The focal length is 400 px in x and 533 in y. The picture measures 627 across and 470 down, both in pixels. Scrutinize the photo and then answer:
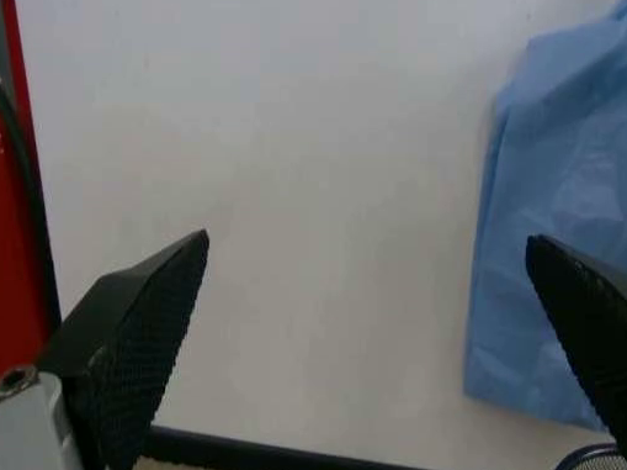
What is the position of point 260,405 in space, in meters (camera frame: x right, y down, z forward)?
(-0.083, 0.203, 0.639)

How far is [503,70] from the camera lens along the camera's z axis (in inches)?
18.65

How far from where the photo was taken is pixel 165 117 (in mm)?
558

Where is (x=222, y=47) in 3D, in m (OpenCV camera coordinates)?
(-0.116, -0.180, 0.523)

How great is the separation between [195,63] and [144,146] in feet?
0.38

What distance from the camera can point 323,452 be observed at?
641 millimetres

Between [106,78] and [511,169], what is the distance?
54.1 cm

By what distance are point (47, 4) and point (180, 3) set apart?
0.19 meters

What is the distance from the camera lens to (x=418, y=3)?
18.63 inches

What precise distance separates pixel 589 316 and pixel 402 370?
513 mm

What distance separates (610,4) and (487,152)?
0.18m

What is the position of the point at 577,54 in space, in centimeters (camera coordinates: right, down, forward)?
(30.2, -15.4, 44.0)

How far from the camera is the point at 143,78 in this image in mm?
550

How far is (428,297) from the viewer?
0.55 metres

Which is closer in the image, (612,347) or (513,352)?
(612,347)

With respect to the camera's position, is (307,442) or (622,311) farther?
(307,442)

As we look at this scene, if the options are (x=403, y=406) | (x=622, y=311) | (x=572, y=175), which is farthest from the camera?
(x=403, y=406)

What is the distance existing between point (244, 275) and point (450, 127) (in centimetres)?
32.4

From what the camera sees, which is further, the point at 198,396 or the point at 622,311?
the point at 198,396

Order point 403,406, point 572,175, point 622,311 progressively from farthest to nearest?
point 403,406
point 572,175
point 622,311

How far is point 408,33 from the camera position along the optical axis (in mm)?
482

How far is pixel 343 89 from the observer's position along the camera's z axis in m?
0.51

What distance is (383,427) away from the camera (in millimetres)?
611
